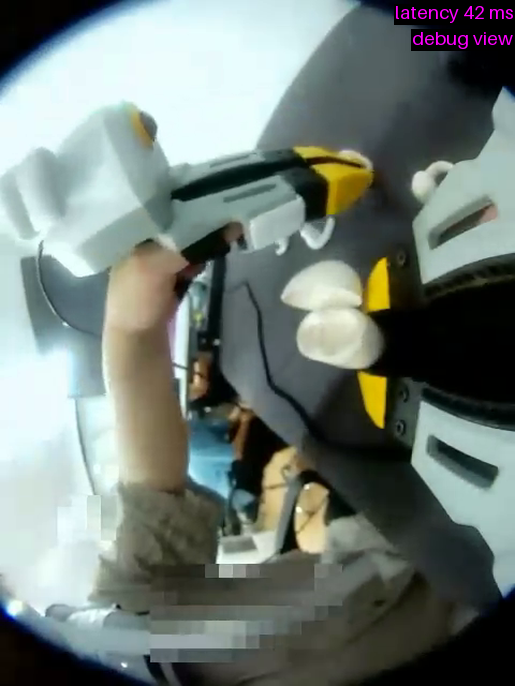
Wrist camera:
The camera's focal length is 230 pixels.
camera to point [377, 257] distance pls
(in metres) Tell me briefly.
Maybe 0.116 meters.
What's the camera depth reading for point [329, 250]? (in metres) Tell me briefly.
Maybe 0.164 meters.
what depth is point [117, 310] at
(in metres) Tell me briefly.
It's 0.108 meters away.
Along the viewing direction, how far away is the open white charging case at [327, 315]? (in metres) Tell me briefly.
About 0.096 meters from the camera.
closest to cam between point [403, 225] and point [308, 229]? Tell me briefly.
It's point [403, 225].
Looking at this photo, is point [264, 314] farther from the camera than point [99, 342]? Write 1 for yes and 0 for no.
0
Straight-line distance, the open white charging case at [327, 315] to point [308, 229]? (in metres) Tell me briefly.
Just about 0.108 meters.
